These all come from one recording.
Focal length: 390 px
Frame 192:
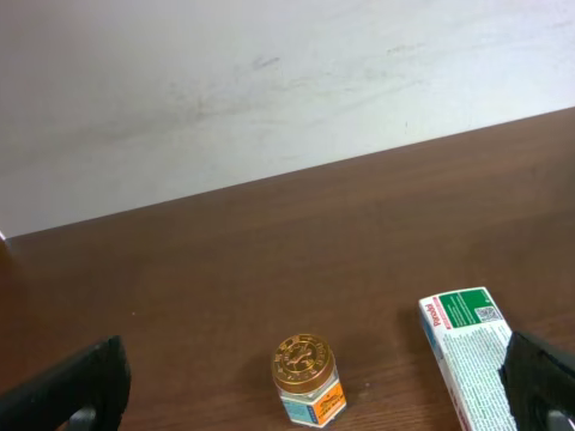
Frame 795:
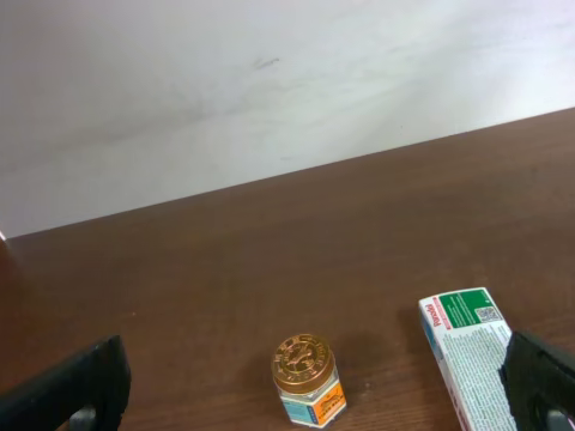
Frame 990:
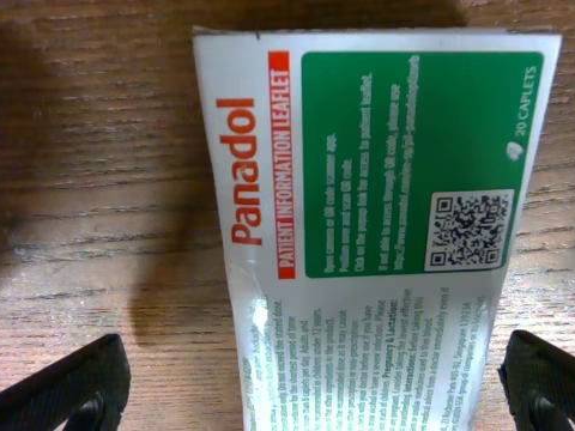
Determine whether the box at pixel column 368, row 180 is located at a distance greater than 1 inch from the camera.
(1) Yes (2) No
(1) Yes
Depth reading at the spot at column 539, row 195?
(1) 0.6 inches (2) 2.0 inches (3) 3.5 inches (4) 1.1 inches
(3) 3.5 inches
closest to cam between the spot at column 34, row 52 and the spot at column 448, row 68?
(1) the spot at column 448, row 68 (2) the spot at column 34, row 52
(1) the spot at column 448, row 68
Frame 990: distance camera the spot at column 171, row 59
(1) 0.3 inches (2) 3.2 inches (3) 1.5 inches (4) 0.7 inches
(2) 3.2 inches
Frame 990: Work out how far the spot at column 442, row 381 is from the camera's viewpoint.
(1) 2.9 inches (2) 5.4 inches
(1) 2.9 inches
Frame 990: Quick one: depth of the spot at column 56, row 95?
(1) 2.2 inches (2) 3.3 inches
(2) 3.3 inches
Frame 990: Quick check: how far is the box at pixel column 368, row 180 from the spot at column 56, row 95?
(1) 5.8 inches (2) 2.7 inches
(2) 2.7 inches
